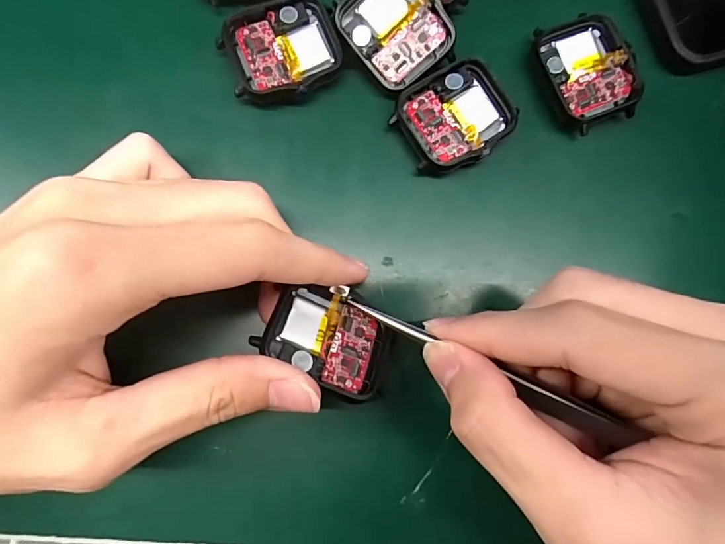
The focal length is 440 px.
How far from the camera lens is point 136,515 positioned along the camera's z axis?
6.29 inches

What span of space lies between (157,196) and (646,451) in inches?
6.01

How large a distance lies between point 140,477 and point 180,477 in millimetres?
14

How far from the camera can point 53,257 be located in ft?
0.33

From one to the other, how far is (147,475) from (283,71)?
0.17 metres

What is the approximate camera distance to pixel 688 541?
107mm

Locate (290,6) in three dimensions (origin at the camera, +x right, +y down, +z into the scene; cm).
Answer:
(-2.9, -10.9, 17.9)

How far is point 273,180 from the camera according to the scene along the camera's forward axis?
177mm

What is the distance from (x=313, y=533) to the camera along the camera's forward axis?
6.43 inches

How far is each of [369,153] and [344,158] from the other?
1.1 cm

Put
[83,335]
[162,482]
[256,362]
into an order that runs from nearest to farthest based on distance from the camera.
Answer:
1. [83,335]
2. [256,362]
3. [162,482]

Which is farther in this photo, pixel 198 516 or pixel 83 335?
pixel 198 516

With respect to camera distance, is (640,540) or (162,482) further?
(162,482)

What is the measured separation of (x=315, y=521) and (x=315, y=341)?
0.228 feet

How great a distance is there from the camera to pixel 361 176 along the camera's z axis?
0.589 feet

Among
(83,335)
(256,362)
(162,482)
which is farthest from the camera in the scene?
(162,482)

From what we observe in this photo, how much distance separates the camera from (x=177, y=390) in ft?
0.42

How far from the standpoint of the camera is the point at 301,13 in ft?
0.59

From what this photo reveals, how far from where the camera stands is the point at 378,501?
0.547ft

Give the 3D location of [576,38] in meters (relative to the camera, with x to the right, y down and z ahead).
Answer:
(0.092, -0.100, 0.188)

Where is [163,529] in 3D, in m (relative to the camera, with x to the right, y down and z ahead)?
(-0.073, 0.095, 0.161)

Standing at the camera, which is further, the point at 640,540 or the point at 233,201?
the point at 233,201

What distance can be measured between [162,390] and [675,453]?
0.14 metres
